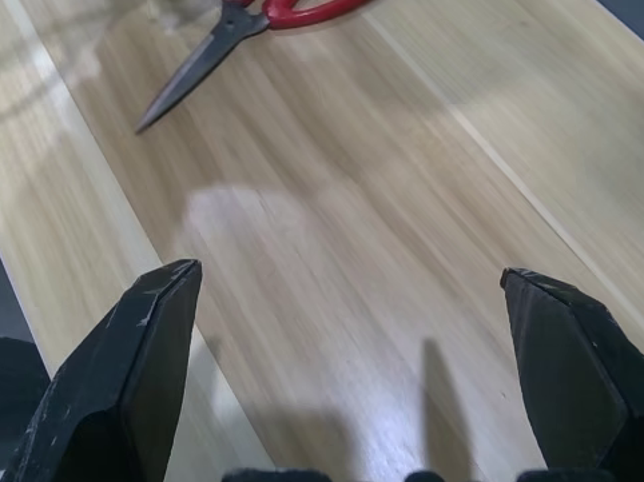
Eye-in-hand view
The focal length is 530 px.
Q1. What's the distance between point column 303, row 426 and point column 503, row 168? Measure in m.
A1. ~0.129 metres

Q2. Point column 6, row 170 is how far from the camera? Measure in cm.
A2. The depth is 22.1 centimetres.

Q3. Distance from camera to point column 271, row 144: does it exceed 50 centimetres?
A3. no

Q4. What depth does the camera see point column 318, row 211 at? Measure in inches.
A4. That's 8.4 inches.

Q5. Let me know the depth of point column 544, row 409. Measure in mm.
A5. Maybe 104 millimetres.

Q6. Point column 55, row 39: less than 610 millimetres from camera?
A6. yes

